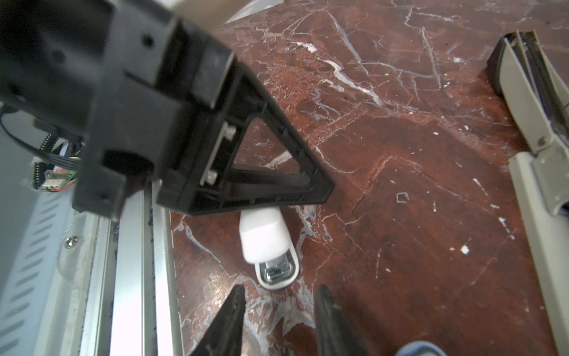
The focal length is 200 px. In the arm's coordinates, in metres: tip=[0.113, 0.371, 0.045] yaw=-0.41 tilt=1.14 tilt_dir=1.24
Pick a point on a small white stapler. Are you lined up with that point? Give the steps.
Small white stapler: at (266, 242)
Where the gripper would land, going straight down: (285, 306)
Error right in the picture ≈ -0.005 m
Error up in the picture ≈ 0.024 m
Picture right, in the arm's axes = (cos(yaw), sin(yaw)) = (cos(-0.41), sin(-0.41)) = (0.917, -0.399)
Picture up, in the arm's axes = (-sin(yaw), cos(yaw)) = (0.399, 0.917)
Move = error right × picture right + error up × picture up = -0.005 × (0.917, -0.399) + 0.024 × (0.399, 0.917) = (0.005, 0.024) m
New position = tip + move = (0.113, 0.371) + (0.005, 0.024) = (0.118, 0.395) m
Length of the move = √(0.005² + 0.024²) = 0.025 m
Lined up (within 0.02 m)? 0.025 ≥ 0.02, so no
